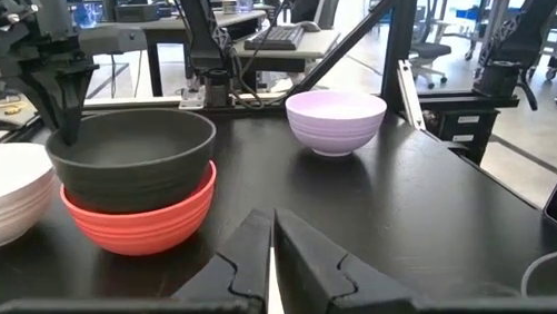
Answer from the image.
Camera distance of the black bowl at <130, 169> (cm)? Number only.
27.8
left or right to line up w/ the black bowl at <130, 169>?
left
